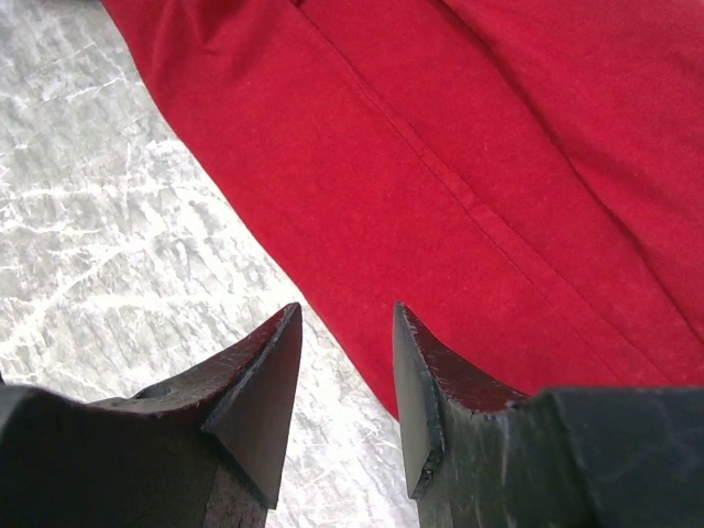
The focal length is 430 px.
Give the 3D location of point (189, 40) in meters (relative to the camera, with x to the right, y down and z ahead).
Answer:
(-0.109, -0.141, 0.274)

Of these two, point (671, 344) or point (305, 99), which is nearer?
point (671, 344)

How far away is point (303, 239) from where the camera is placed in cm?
26.4

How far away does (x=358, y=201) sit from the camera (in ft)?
0.84

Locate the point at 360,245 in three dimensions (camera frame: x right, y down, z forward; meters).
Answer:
(0.000, -0.009, 0.257)

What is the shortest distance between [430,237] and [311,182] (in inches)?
3.11

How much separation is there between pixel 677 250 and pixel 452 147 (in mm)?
125

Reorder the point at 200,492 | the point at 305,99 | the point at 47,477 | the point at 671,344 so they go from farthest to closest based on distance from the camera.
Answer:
the point at 305,99, the point at 671,344, the point at 200,492, the point at 47,477

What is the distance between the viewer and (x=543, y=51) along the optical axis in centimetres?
22.5

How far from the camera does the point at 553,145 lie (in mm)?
233

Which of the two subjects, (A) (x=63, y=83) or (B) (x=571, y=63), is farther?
(A) (x=63, y=83)

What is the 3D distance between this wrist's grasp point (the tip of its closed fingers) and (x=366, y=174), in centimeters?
12.7

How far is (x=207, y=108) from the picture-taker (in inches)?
10.86

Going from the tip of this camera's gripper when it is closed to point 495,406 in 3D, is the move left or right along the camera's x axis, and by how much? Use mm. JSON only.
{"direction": "right", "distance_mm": 26}

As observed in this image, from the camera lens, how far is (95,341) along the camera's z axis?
12.28 inches

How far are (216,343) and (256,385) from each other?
8.43 inches

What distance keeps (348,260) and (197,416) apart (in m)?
0.20

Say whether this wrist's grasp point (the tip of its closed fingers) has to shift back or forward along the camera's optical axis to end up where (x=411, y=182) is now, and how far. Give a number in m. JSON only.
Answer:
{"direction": "forward", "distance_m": 0.100}

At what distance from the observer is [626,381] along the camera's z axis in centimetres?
22.4

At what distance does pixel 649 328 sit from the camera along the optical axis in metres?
0.22

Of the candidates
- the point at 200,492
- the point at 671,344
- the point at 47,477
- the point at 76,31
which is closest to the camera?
the point at 47,477

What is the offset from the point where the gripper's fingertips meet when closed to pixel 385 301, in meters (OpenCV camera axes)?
(0.020, 0.005, 0.104)

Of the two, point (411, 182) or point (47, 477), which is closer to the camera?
point (47, 477)

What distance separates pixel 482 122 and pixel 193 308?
0.22 m

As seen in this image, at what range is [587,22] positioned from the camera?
222mm

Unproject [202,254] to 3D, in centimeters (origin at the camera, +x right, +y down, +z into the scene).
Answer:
(-10.6, -0.5, 28.9)

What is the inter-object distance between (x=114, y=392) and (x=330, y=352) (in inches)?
6.60
